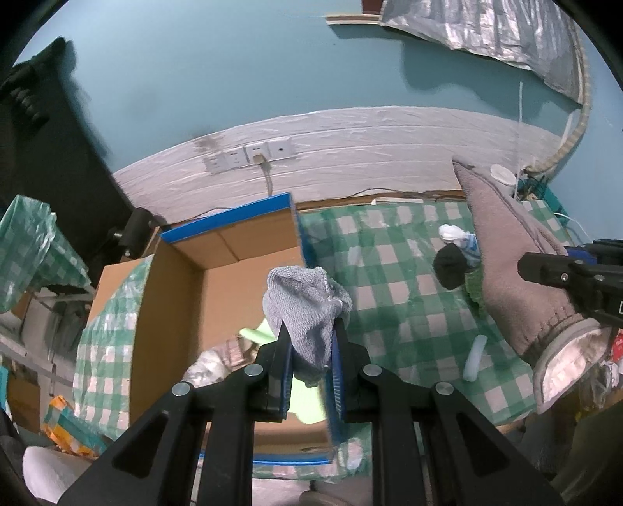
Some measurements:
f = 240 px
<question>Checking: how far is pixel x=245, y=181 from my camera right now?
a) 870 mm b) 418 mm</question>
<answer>a) 870 mm</answer>
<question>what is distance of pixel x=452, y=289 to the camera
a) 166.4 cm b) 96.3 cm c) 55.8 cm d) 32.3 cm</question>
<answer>d) 32.3 cm</answer>
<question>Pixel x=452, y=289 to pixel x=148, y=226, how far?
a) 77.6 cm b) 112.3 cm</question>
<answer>b) 112.3 cm</answer>
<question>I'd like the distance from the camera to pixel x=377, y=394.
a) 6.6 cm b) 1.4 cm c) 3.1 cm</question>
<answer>a) 6.6 cm</answer>
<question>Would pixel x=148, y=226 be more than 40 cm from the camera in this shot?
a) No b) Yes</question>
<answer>b) Yes</answer>
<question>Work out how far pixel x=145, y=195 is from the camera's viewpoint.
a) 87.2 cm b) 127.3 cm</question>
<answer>a) 87.2 cm</answer>
